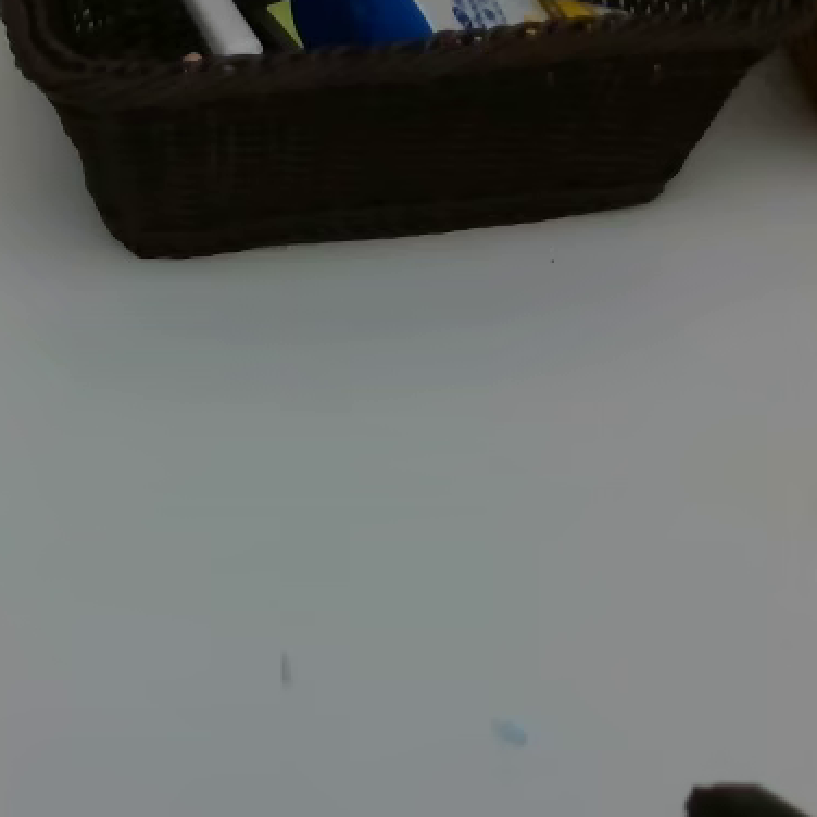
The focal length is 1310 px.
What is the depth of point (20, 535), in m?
0.464
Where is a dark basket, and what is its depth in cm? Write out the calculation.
Location: (385, 148)
Endpoints: (59, 121), (711, 121)
Size in pixels = 711 - 59 = 652 px
Physical size ≈ 25.6 cm
Depth = focal length * physical size / size in pixels = 1310 * 25.6 / 652 = 51.4 cm
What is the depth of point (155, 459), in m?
0.485
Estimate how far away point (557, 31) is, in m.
0.469
